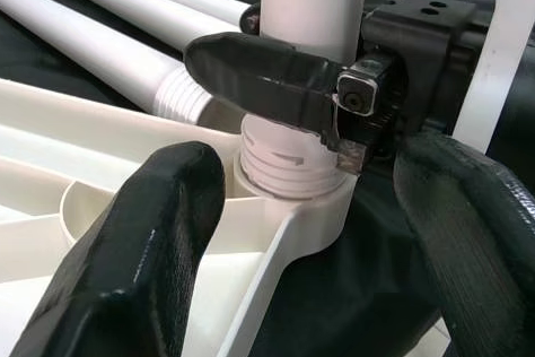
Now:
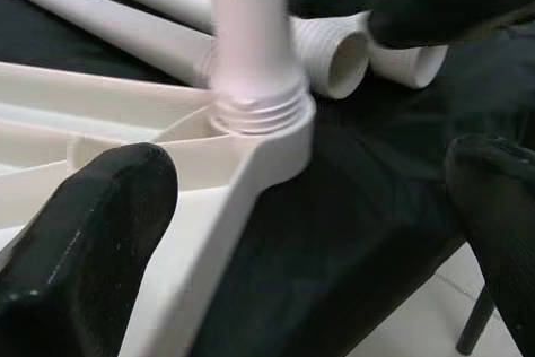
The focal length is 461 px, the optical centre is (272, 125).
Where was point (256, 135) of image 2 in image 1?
moved
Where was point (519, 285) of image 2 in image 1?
on the gripper
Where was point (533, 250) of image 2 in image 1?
on the gripper
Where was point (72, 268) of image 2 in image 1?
on the gripper
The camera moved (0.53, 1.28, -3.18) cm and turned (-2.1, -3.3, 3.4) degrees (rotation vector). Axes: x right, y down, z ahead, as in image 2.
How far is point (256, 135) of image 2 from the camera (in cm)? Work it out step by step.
In image 1: it moved, so can't triangulate
Estimated depth ~ 22.3 cm
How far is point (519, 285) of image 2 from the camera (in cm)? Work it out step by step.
In image 1: it moves with the camera, so can't triangulate
Estimated depth ~ 7.4 cm
